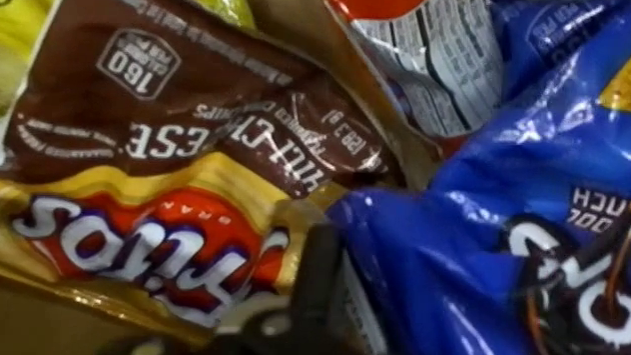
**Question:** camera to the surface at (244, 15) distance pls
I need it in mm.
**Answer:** ~217 mm.

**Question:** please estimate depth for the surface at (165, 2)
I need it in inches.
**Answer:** ~7 in.

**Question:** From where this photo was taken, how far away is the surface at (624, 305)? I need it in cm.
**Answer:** ~15 cm.

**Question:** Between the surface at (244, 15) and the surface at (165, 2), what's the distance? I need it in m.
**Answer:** ~0.04 m.

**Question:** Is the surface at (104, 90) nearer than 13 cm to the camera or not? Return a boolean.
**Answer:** False

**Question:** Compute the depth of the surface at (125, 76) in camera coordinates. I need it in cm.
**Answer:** ~20 cm.

